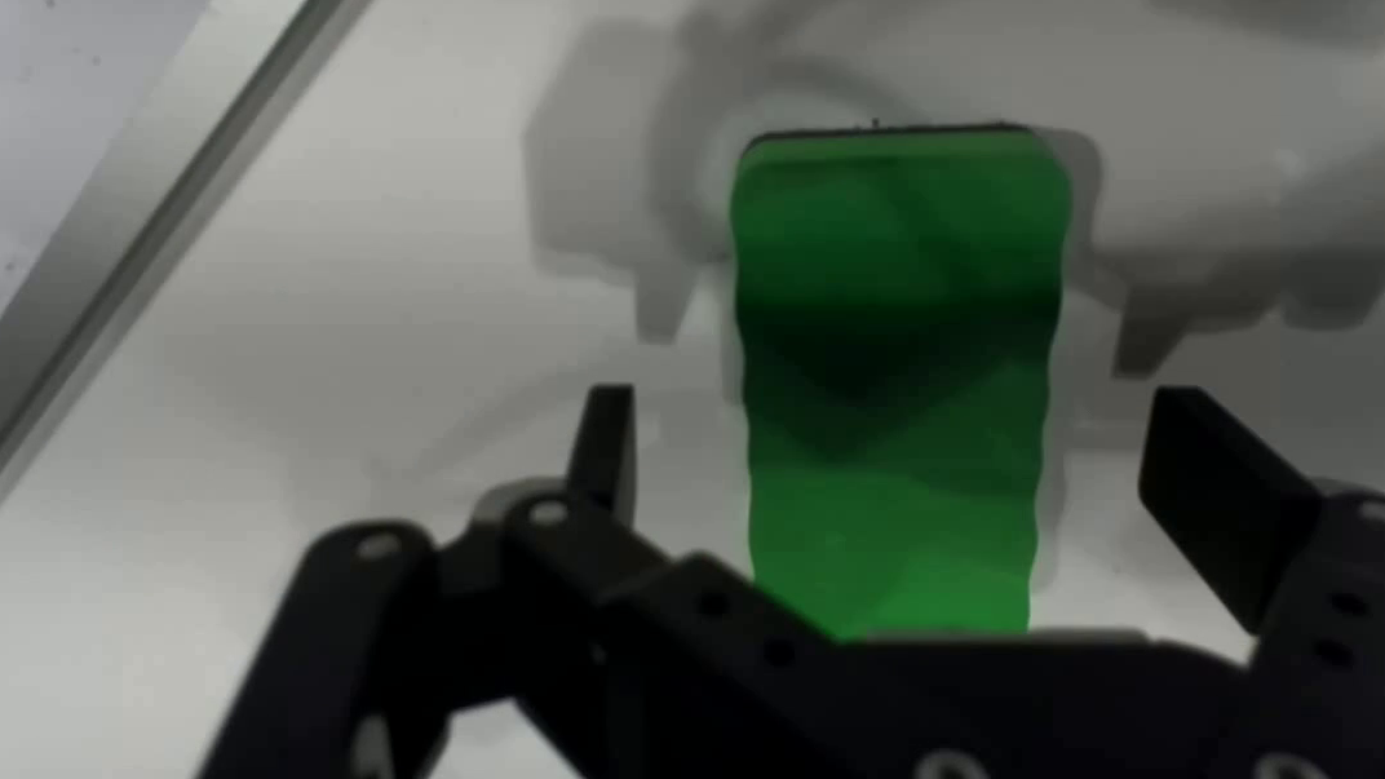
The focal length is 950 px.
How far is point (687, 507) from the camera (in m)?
0.198
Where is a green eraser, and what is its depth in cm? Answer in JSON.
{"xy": [899, 225], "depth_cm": 15.3}
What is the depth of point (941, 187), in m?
0.151
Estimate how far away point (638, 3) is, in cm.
15.6
